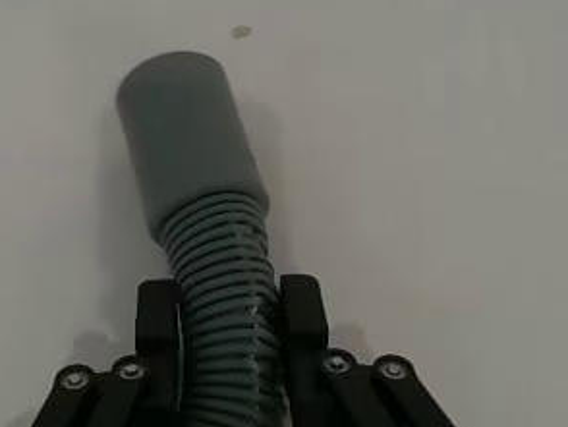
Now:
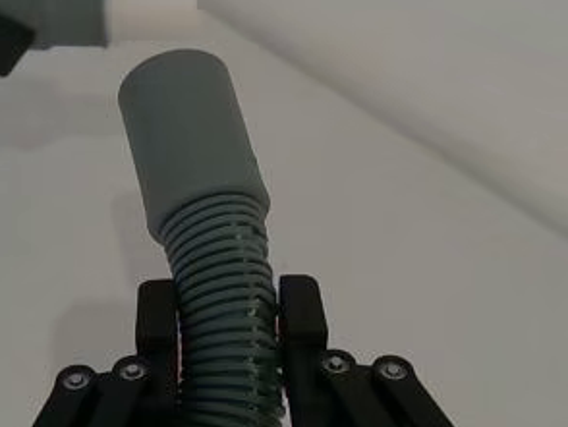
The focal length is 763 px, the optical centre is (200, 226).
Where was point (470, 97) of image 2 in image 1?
out of view
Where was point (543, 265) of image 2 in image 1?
out of view
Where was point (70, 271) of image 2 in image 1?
out of view
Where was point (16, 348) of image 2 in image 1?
out of view
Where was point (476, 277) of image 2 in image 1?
out of view
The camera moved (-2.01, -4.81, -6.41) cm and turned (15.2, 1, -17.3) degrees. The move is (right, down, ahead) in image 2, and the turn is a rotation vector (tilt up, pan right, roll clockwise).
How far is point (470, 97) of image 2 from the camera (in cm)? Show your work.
Same point in image 1: out of view, so can't triangulate
Depth ≈ 39.1 cm
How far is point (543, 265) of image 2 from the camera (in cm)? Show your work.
Same point in image 1: out of view, so can't triangulate
Depth ≈ 35.9 cm
